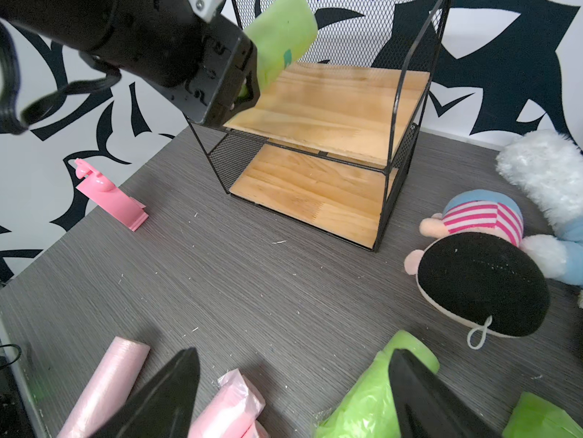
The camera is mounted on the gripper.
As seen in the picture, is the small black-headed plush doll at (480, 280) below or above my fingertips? In the picture, the small black-headed plush doll at (480, 280) is above the fingertips.
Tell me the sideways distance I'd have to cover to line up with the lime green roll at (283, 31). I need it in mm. Looks like 17 millimetres to the left.
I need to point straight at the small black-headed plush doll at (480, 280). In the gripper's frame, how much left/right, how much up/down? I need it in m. In gripper coordinates, pointing the fingers straight at the small black-headed plush doll at (480, 280) calls for a shift of 0.172 metres to the right and 0.063 metres down.
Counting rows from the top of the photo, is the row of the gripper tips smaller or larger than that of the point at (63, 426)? The row number is smaller for the gripper tips.
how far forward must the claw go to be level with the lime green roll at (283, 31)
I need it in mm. 225 millimetres ahead.
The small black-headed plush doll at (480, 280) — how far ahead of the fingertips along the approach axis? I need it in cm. That'd be 12.3 centimetres.
